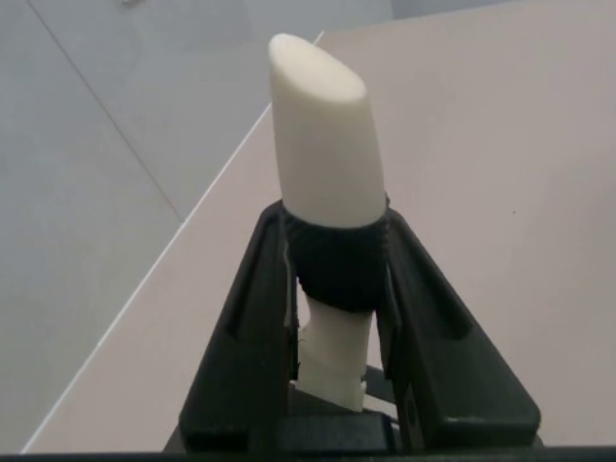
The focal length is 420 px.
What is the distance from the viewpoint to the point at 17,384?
39.6cm

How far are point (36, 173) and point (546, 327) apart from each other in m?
0.496

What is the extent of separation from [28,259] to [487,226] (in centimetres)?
47.0

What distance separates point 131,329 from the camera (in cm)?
48.0

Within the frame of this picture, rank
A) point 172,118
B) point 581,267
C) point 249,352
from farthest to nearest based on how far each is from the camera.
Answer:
point 172,118 > point 581,267 > point 249,352

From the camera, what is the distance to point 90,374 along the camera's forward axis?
450mm

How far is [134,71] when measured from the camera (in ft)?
1.646

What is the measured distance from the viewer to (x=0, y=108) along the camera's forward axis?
37.5cm

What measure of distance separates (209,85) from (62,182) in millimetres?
280

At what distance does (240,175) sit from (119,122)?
0.196 meters

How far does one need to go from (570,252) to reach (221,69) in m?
0.529

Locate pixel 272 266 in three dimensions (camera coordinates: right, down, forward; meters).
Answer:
(-0.007, 0.008, 0.088)

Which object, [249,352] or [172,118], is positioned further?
[172,118]

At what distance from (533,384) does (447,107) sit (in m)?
0.424

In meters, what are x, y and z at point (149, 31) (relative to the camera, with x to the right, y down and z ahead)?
(-0.196, -0.246, 0.515)

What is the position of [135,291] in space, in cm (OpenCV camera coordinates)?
(-21.7, 7.7, 52.2)

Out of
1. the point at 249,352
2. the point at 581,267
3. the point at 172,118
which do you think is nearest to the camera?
the point at 249,352

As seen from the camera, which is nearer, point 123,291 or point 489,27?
point 123,291

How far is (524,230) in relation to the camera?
0.439 meters

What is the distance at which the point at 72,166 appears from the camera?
0.441 metres

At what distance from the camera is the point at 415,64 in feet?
2.426

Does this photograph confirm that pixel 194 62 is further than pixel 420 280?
Yes

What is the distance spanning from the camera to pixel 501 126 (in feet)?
1.849
